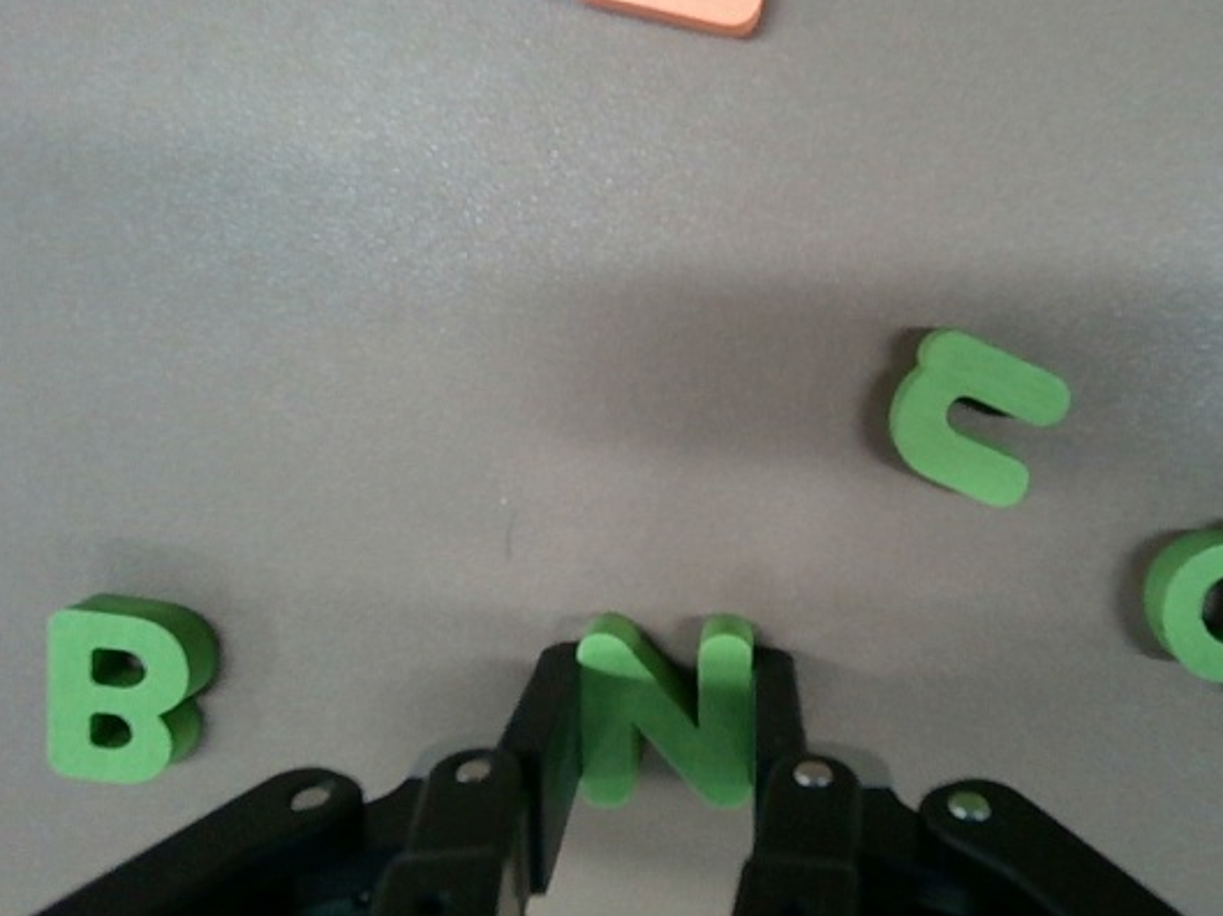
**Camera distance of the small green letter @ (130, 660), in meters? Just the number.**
0.159

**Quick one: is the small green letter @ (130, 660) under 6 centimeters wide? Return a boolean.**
True

